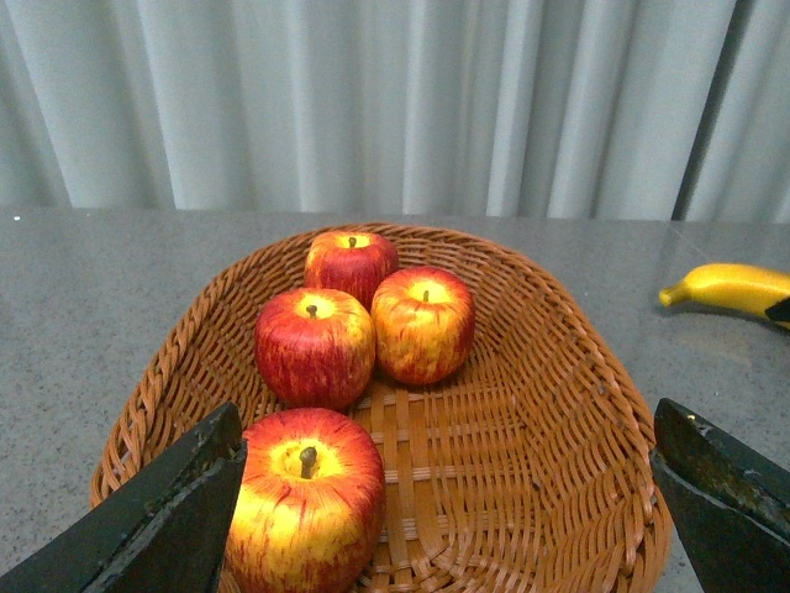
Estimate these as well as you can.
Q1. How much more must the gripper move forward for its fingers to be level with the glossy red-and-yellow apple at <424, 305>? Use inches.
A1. 6.9 in

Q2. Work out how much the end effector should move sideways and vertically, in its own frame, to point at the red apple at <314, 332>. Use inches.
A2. 2.0 in left, 3.0 in down

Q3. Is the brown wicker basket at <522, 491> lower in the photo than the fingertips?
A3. yes

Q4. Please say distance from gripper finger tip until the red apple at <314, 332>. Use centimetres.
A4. 17.0 cm

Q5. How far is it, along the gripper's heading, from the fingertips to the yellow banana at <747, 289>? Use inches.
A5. 11.2 in

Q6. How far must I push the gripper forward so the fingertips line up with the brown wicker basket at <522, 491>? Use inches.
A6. 3.6 in

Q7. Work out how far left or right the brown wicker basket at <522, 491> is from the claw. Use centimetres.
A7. 5.7 cm right

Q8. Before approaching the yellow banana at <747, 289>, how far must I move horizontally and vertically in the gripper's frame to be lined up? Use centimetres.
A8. 29.0 cm right, 12.6 cm down

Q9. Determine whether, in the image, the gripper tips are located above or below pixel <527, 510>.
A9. above

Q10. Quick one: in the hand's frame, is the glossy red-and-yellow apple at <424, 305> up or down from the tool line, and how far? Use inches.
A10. 3.0 in down

